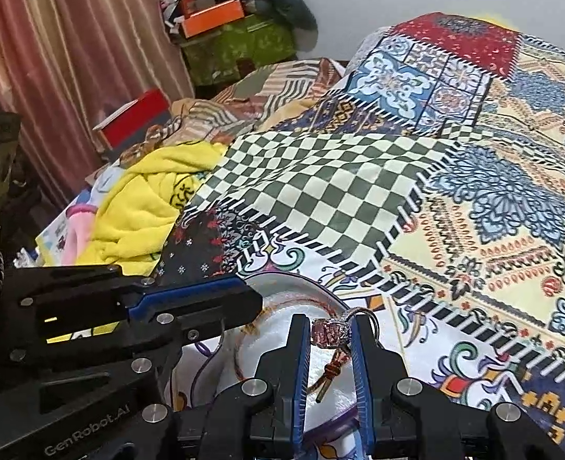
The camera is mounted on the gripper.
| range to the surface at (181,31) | 1303 mm |
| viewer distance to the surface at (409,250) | 195 mm |
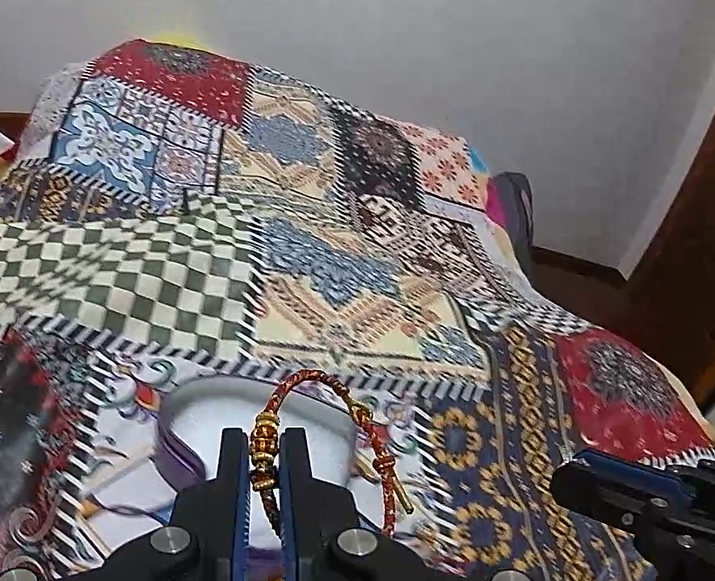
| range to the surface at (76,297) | 252 mm |
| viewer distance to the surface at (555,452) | 342 mm |
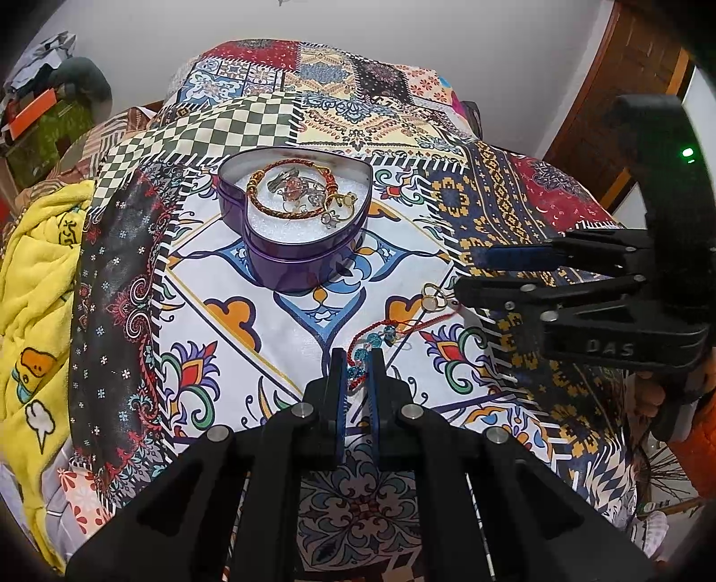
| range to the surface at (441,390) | 119 mm |
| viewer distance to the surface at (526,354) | 146 mm |
